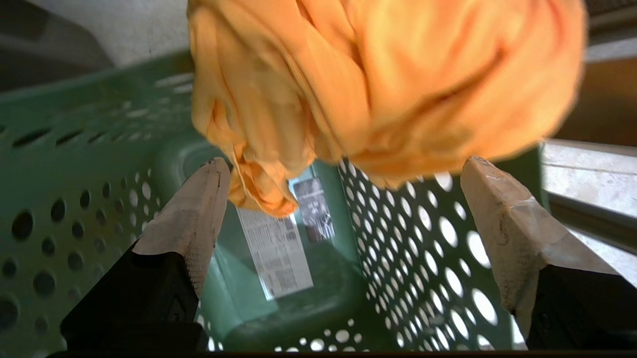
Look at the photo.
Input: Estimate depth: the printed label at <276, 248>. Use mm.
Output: 495 mm.
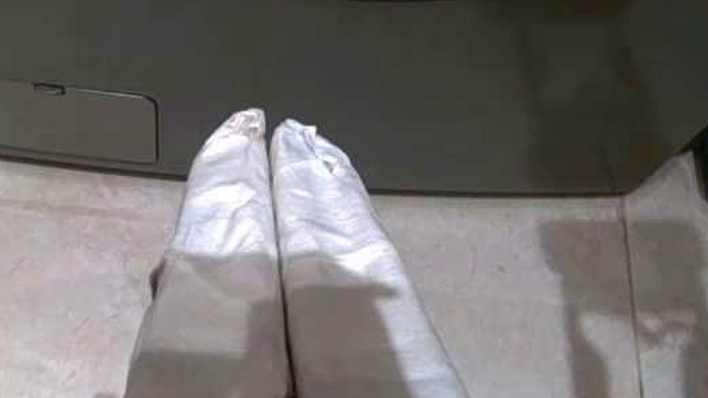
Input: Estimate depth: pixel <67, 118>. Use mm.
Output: 673 mm.
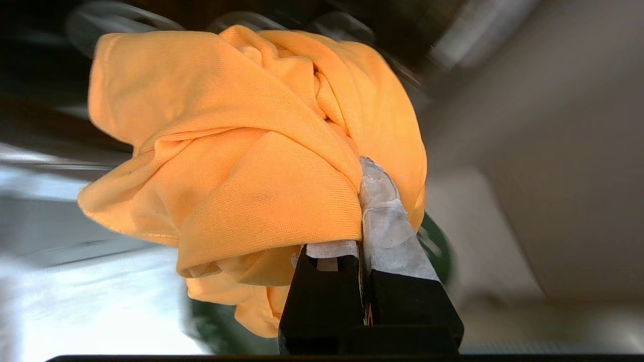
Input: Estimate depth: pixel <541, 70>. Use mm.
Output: 429 mm.
